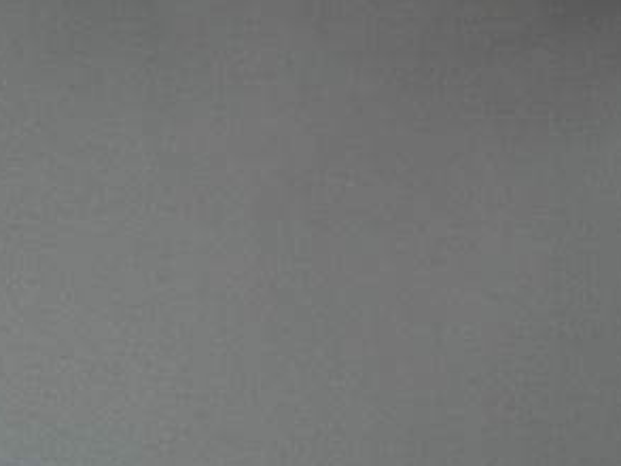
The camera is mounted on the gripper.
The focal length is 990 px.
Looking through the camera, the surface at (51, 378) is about 0.36 metres away.
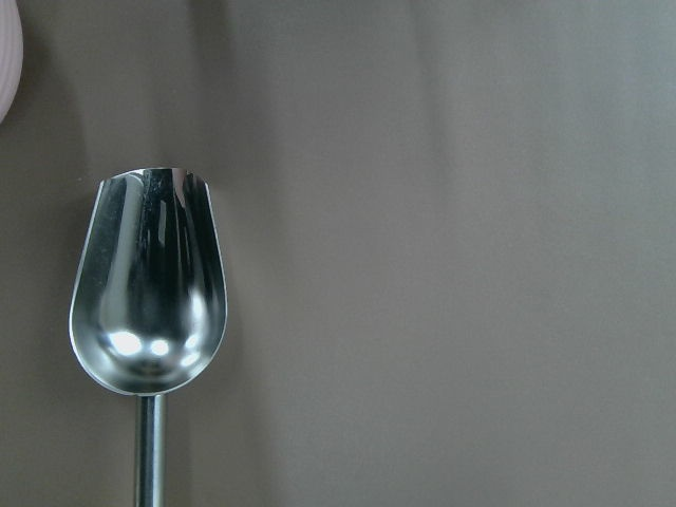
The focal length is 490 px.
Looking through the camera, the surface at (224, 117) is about 0.34 metres away.
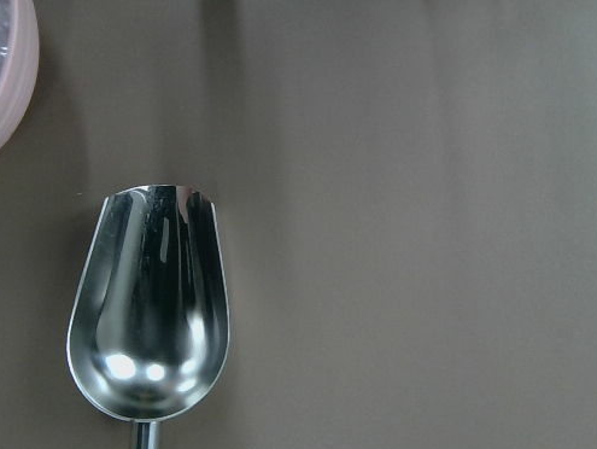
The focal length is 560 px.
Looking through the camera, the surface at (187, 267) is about 0.36 metres away.
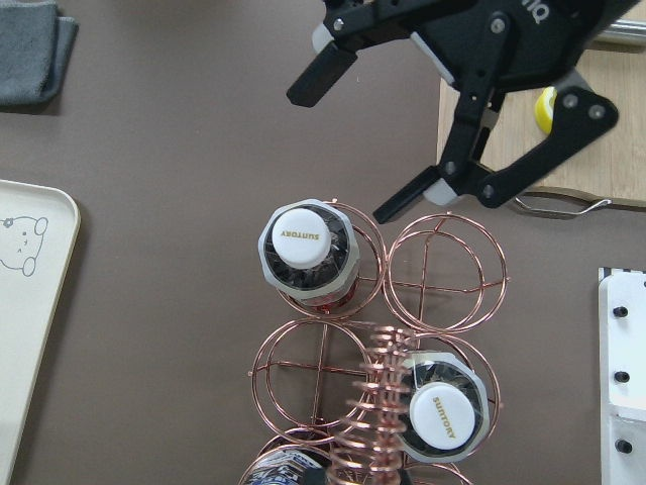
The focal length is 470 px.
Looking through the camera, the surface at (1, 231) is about 0.46 metres away.
